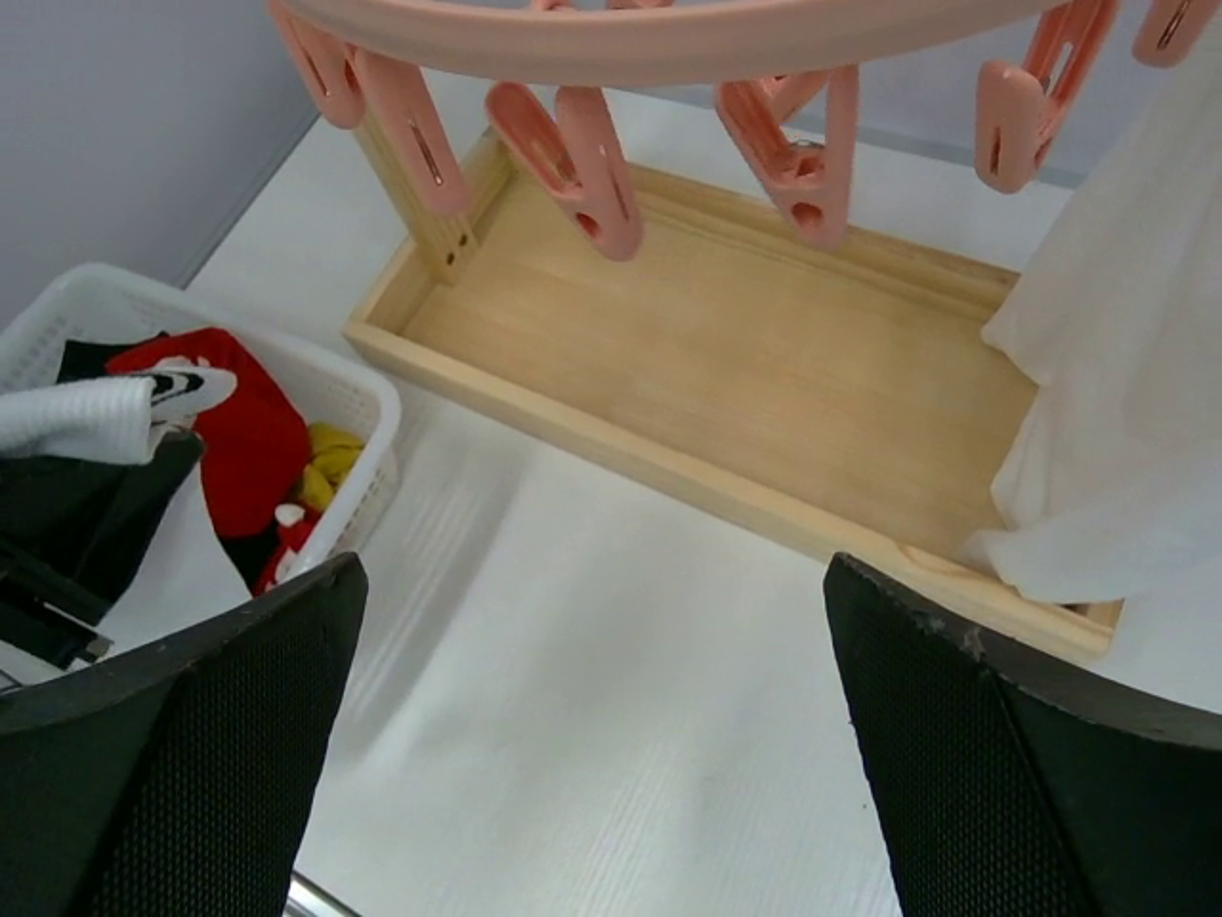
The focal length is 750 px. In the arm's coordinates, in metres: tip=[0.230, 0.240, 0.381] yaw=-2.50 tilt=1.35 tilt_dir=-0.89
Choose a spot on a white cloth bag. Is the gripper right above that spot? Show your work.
White cloth bag: pixel (1117, 396)
Going straight down, the gripper lands at: (693, 758)
Gap right in the picture ≈ 0.237 m
Gap up in the picture ≈ 0.160 m
Picture right, in the arm's axes = (cos(yaw), sin(yaw)) = (cos(-2.50), sin(-2.50)) = (-0.801, -0.598)
Picture up, in the arm's axes = (-sin(yaw), cos(yaw)) = (0.598, -0.801)
Move = gap right · picture right + gap up · picture up = 0.237 · (-0.801, -0.598) + 0.160 · (0.598, -0.801) = (-0.094, -0.270) m
New position = tip + move = (0.230, 0.240) + (-0.094, -0.270) = (0.136, -0.030) m
Length of the move = √((-0.094)² + (-0.270)²) = 0.286 m
Lined up (within 0.02 m)? 0.286 ≥ 0.02, so no
